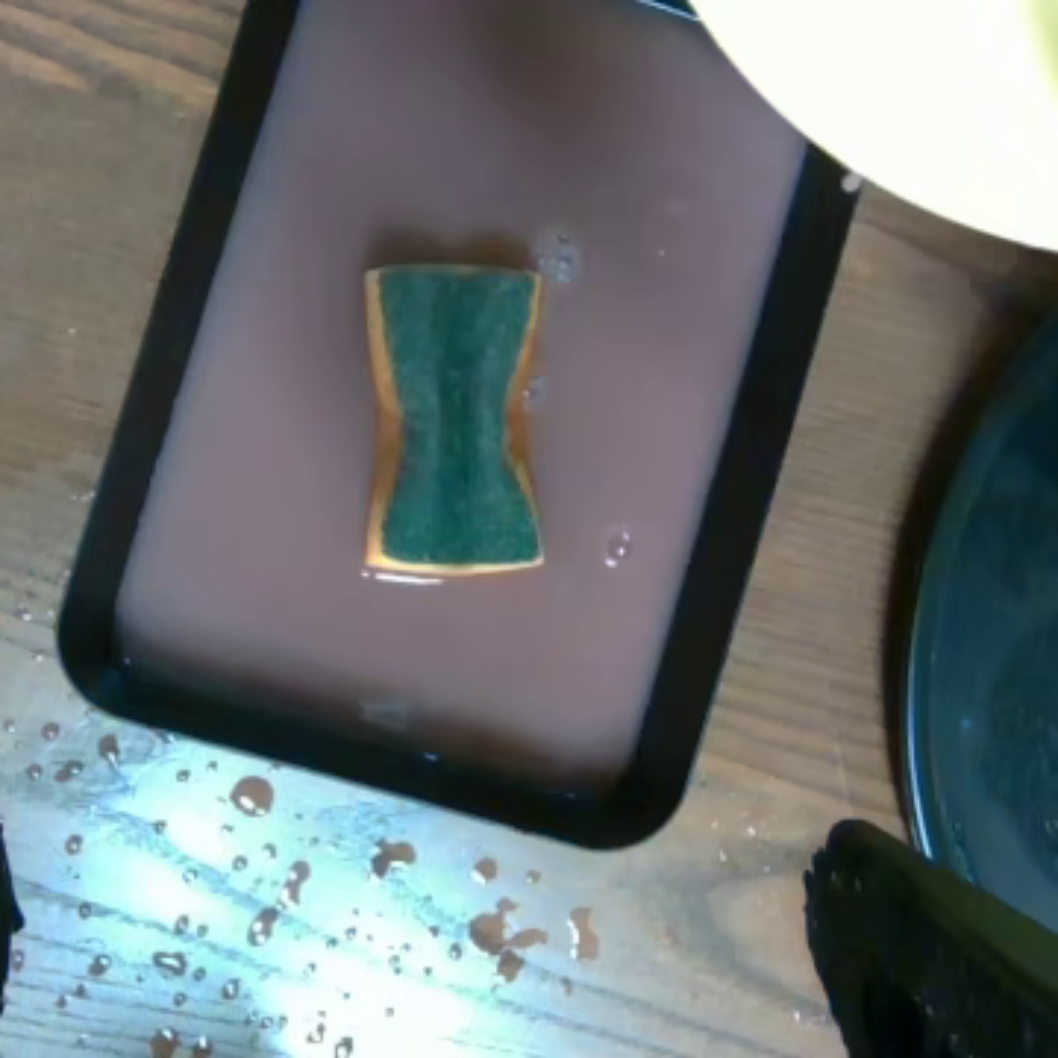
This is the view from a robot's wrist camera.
How far is the green sponge located at x=454, y=312 from where the picture was taken in cm? 28.4 centimetres
Judging by the image, how wide do you think the green sponge located at x=454, y=312 is in cm? 4.4 centimetres
distance camera the black tray located at x=603, y=821
[cm] 31.4 centimetres
